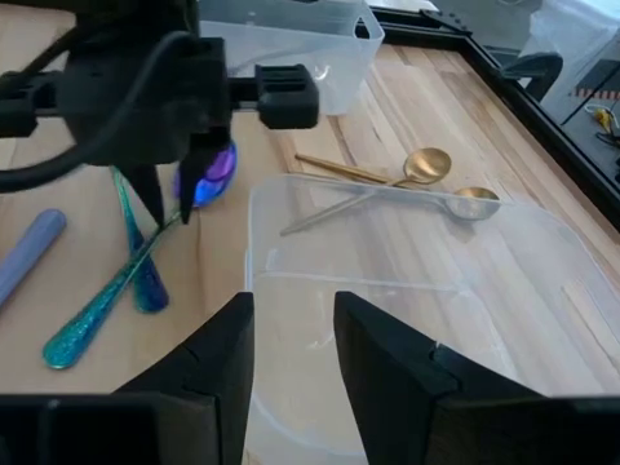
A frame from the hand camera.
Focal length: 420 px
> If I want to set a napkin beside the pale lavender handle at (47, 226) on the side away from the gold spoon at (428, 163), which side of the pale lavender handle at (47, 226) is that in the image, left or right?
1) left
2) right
1
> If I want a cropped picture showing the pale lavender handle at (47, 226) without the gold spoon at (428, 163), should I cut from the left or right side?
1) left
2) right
2
